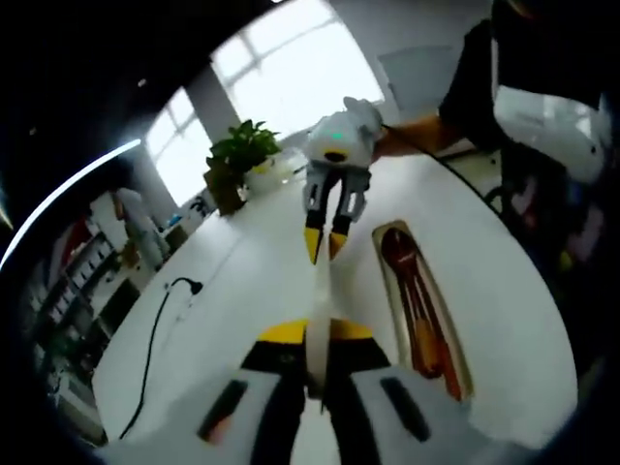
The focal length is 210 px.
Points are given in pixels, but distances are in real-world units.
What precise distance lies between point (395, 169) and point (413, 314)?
41.6 centimetres

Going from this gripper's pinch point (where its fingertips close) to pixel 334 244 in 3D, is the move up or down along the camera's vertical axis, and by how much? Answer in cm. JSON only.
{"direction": "up", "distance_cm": 3.4}

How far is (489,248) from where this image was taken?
0.565 ft

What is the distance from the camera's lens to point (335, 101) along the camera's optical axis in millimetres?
2046

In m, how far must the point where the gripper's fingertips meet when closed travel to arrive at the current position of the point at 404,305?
0.112

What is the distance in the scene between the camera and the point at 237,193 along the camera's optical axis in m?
0.934

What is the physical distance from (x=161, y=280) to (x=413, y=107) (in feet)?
8.095

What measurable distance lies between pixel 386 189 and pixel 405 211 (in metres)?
0.114

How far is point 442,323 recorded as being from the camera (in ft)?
0.474

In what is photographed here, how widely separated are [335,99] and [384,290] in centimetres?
244.4

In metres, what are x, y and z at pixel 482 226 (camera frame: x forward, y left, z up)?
(0.202, -0.221, 0.006)

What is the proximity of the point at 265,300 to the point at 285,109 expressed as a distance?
2555mm

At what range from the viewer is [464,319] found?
0.440ft

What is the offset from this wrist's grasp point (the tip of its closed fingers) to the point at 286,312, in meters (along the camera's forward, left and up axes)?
(0.126, 0.037, -0.057)

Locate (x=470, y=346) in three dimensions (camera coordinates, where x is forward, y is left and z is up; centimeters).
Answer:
(11.1, -12.9, -9.6)

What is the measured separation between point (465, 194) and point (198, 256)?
784 mm

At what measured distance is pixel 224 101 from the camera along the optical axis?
2220mm

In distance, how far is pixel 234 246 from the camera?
53.3cm

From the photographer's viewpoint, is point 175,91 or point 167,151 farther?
point 167,151

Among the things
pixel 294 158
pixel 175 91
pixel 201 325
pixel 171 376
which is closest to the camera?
pixel 171 376

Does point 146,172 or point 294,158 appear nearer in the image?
point 294,158

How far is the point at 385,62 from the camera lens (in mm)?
1458

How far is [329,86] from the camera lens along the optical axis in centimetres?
195.0

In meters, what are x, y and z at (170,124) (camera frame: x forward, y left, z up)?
(2.540, 2.603, 1.893)

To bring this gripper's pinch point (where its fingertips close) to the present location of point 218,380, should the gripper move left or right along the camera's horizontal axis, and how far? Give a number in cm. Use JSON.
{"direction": "left", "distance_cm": 12.2}

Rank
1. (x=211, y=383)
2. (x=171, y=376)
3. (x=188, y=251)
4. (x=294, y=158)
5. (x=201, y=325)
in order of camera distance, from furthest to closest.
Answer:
1. (x=294, y=158)
2. (x=188, y=251)
3. (x=201, y=325)
4. (x=171, y=376)
5. (x=211, y=383)
